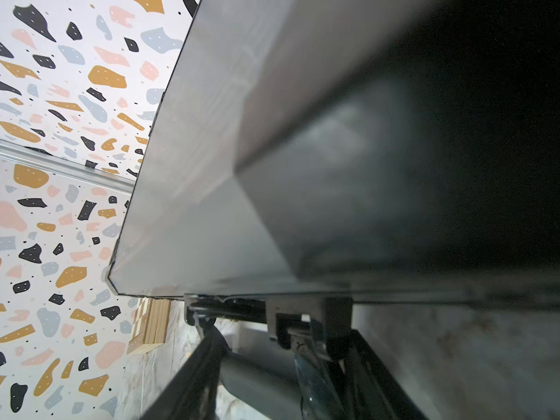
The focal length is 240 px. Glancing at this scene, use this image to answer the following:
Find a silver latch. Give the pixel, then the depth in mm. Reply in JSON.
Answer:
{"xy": [293, 323], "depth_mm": 99}

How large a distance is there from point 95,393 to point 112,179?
0.51 metres

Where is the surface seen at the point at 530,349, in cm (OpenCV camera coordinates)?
(7.8, 4.0, 7.2)

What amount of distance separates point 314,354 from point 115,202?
30.81 inches

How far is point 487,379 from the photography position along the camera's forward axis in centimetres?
7.8

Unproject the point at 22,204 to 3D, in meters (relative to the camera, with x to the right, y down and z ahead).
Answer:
(-0.629, -0.013, 0.580)

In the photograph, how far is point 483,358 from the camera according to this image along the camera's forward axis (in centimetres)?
8.0

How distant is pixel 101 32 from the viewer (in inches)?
13.06

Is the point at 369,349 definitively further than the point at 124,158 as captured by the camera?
No

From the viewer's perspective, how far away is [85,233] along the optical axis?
0.64m

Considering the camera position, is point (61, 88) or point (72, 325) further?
point (72, 325)

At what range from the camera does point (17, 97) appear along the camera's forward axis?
0.45 metres

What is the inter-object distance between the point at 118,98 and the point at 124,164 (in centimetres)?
24.0

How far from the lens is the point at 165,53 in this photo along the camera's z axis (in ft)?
1.16

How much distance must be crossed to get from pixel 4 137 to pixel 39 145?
63mm

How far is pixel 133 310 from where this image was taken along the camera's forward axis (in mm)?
663

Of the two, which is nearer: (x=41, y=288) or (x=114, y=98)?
(x=114, y=98)

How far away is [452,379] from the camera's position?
0.280ft
